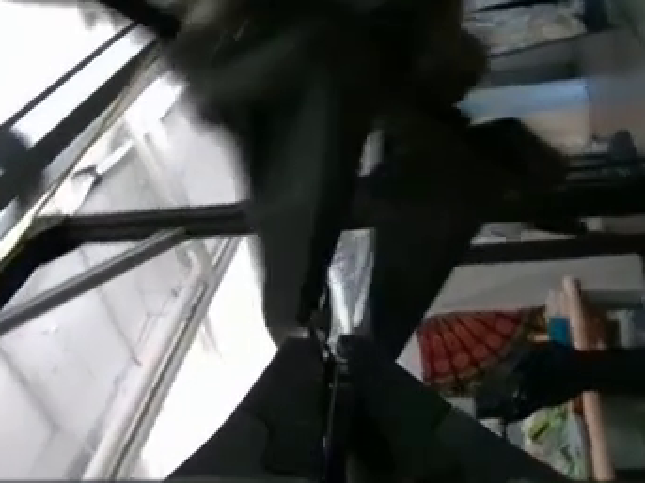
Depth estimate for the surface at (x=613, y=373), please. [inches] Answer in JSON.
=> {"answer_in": 29}
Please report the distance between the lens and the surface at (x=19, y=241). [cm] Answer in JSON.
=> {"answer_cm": 82}
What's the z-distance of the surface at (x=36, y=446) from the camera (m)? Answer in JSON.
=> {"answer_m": 2.71}
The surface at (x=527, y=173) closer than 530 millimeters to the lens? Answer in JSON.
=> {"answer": true}
